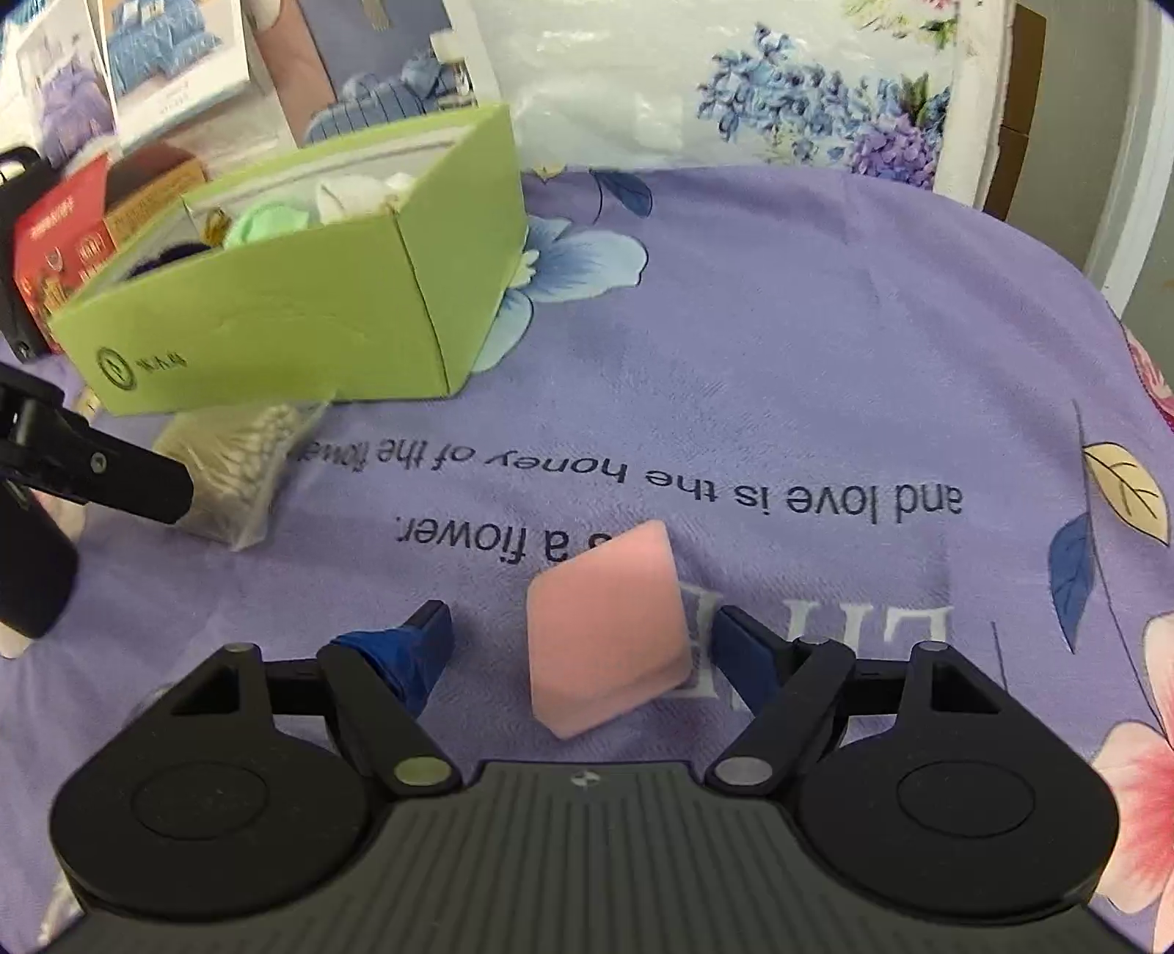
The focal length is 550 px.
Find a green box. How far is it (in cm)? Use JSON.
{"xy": [376, 306], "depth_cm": 19.0}
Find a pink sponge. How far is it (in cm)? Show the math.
Pixel: (605, 614)
Opposite edges: (530, 668), (679, 596)
Size in pixels = sqrt((679 - 530)**2 + (668 - 596)**2) = 165 px
True size ~ 3.8 cm
Depth = focal length * true size / size in pixels = 550 * 3.8 / 165 = 12.7 cm
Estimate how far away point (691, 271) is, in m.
0.263
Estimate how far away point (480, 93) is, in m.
0.282
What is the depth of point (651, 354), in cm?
22.7
